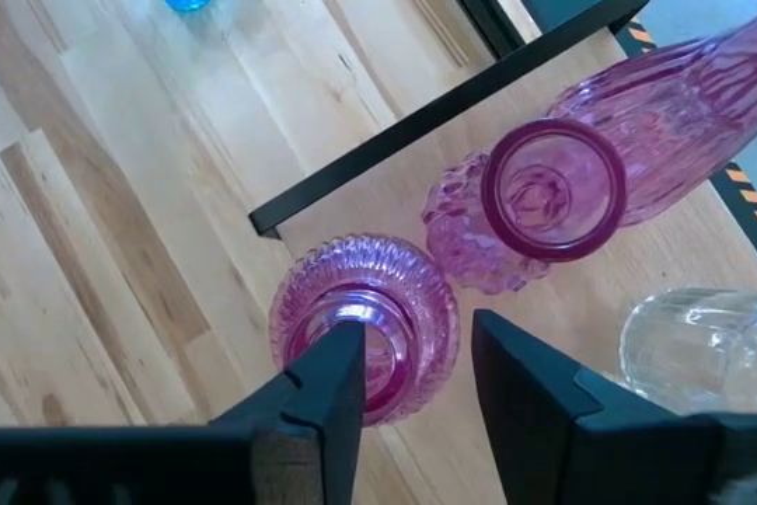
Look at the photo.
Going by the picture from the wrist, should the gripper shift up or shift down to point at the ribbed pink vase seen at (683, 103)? up
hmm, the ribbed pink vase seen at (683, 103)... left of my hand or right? right
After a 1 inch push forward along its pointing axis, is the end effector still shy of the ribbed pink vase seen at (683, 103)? yes
